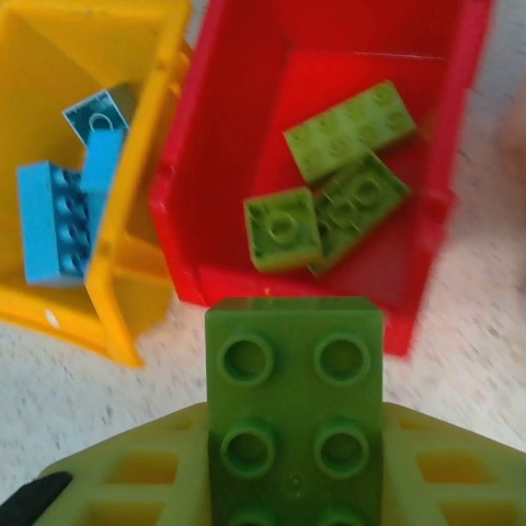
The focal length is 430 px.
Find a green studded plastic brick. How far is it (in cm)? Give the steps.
Pixel: (373, 119)
Opposite edges: (294, 159), (403, 104)
Apparent size = sqrt((403 - 294)**2 + (159 - 104)**2) = 122 px
Actual size ~ 6.3 cm
Distance = focal length * actual size / apparent size = 430 * 6.3 / 122 = 22.2 cm
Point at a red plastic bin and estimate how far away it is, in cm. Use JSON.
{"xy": [275, 60], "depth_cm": 24.9}
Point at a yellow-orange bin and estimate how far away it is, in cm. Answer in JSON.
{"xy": [49, 54], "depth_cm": 24.9}
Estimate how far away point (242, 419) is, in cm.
7.4
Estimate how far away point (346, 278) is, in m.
0.23
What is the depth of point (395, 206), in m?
0.21
